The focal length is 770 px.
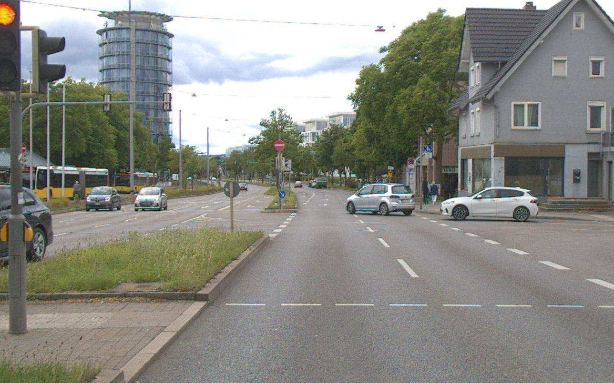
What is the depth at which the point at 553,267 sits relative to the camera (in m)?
14.6

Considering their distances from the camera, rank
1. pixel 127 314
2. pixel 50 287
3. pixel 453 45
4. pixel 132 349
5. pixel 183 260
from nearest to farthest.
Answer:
pixel 132 349 → pixel 127 314 → pixel 50 287 → pixel 183 260 → pixel 453 45

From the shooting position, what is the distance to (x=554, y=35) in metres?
43.1

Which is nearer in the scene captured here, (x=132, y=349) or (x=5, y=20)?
(x=132, y=349)

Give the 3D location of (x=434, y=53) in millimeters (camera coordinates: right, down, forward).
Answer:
(9986, -10293, 59527)

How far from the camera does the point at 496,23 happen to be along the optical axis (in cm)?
4763

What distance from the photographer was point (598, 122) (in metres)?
43.7

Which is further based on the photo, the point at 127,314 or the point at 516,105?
the point at 516,105

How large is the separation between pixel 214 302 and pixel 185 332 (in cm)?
193

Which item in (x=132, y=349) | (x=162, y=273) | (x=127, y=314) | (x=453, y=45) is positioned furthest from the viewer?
(x=453, y=45)

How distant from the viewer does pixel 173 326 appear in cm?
804

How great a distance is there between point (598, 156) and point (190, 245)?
3492 cm

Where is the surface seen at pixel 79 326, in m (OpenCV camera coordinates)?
(-2.37, 1.34, 8.18)

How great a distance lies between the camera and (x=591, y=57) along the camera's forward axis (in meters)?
43.1

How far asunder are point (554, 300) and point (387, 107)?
50.3 meters

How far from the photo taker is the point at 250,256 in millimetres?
14553

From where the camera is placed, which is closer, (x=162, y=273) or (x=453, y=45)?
(x=162, y=273)

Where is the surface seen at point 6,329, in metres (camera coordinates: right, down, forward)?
(-3.07, 1.35, 8.09)

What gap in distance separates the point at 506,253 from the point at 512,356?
11004 millimetres

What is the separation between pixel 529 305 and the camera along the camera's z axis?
979 cm

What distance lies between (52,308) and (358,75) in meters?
55.7

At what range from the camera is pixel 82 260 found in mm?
11511

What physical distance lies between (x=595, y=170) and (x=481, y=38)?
10.3 metres
